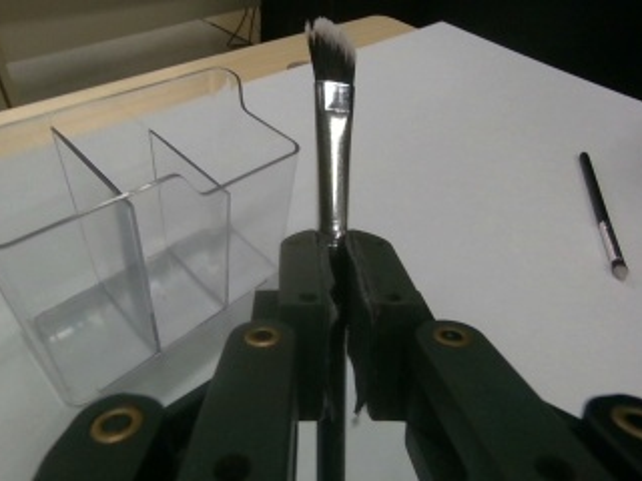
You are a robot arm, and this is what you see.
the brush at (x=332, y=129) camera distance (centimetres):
9.0
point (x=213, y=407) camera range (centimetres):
5.5
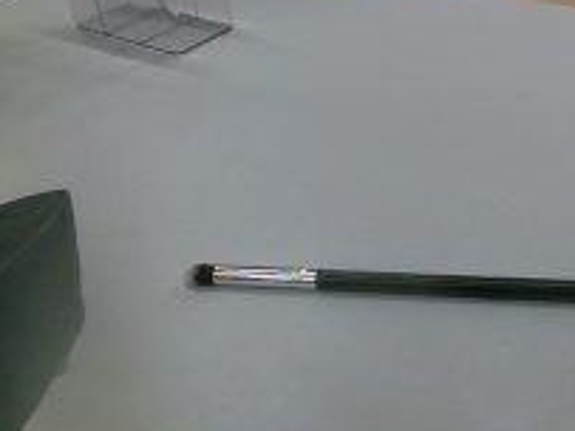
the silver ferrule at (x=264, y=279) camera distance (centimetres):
24.3
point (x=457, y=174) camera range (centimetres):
28.2
